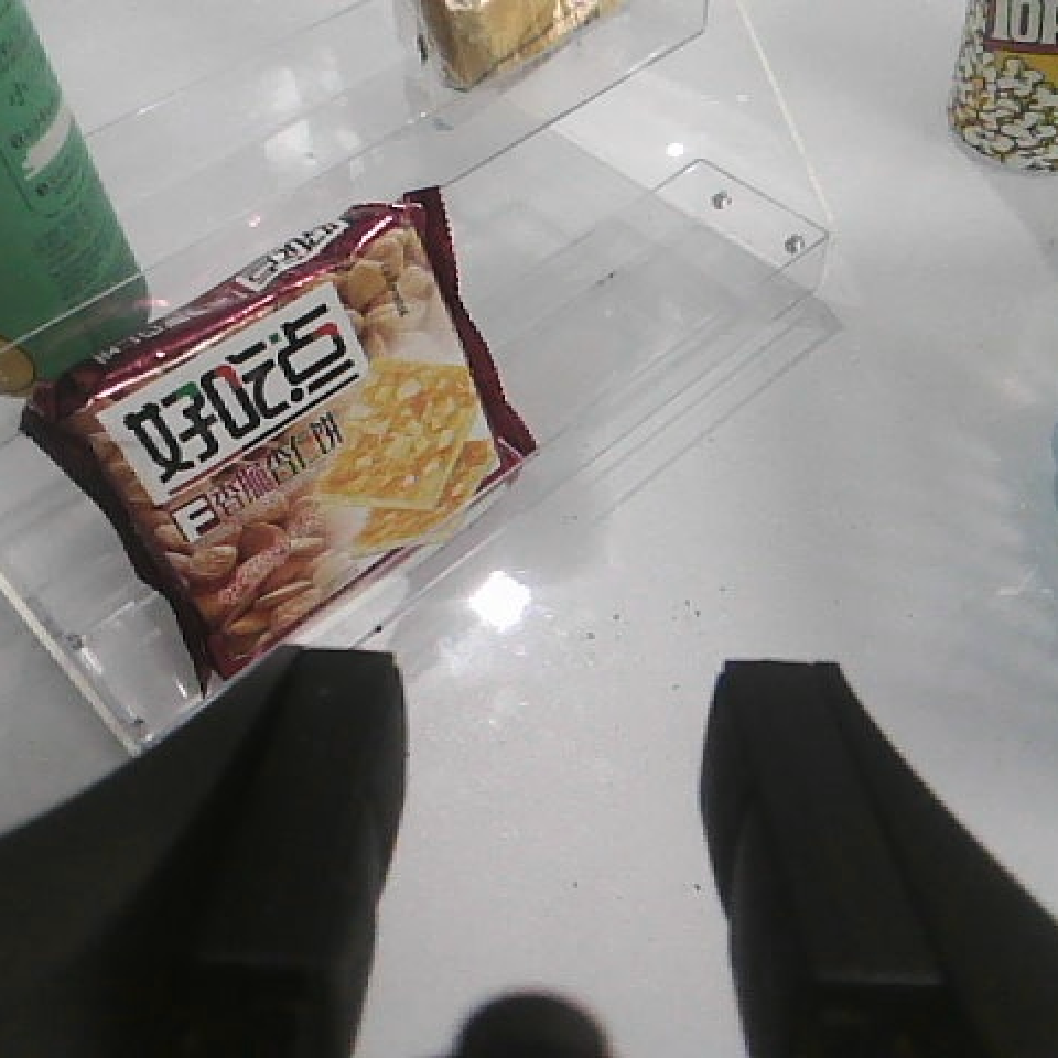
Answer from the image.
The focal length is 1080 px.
Q: Would you mind estimating how wide the red snack bag located at x=303, y=428 is? Reply in plain English.
A: Around 134mm, I'd say.
Q: What's the z-distance of the red snack bag located at x=303, y=428 from the camera? Reply in plain English.
A: Roughly 346mm.
